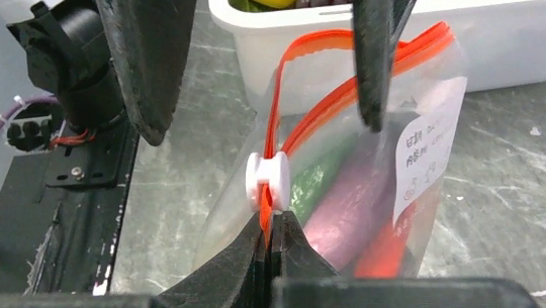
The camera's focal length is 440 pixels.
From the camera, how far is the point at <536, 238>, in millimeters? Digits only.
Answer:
383
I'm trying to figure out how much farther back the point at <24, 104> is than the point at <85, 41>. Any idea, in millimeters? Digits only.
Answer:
127
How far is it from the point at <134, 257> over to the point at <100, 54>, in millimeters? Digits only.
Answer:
189
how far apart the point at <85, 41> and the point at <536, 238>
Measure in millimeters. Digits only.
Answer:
441
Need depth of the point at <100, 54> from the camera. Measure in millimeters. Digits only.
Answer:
415
